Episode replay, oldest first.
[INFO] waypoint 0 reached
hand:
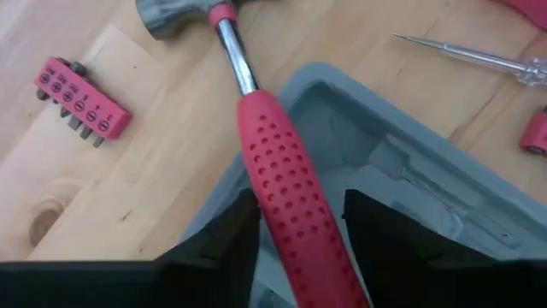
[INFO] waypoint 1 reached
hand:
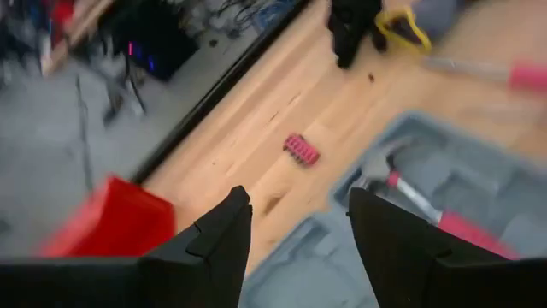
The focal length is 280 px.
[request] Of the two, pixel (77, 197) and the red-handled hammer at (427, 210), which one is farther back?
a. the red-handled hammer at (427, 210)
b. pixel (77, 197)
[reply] b
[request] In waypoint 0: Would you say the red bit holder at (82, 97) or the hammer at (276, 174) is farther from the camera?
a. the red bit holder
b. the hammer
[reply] a
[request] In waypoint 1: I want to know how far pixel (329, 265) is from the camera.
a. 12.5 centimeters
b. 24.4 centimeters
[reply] b
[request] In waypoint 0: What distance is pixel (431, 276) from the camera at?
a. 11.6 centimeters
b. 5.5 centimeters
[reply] b
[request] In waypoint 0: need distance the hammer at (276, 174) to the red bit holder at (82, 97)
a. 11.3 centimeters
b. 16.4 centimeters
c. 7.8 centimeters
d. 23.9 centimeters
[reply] a
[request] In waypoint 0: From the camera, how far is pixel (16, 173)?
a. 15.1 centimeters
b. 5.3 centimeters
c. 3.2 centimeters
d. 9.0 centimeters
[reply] a
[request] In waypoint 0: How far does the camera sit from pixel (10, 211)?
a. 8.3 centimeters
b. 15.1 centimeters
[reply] b
